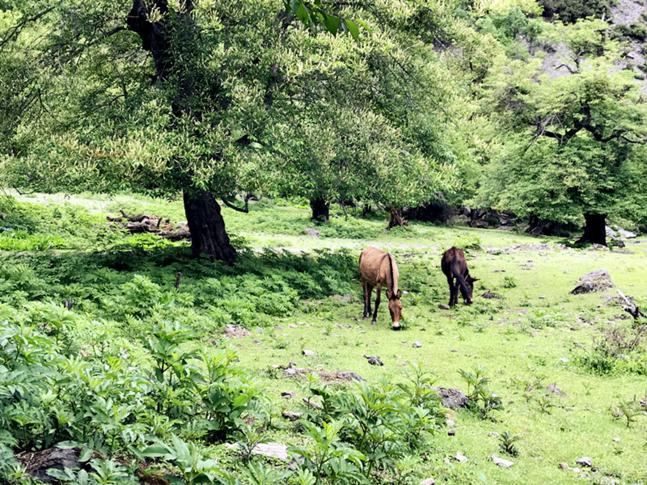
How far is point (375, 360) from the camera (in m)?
9.297
